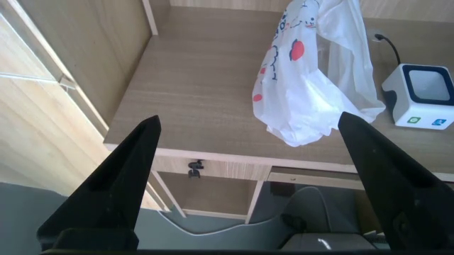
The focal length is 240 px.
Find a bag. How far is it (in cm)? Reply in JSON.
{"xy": [311, 78], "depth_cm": 30.2}
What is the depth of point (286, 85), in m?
0.337
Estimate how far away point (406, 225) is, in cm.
7.8
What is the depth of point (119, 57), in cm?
49.6
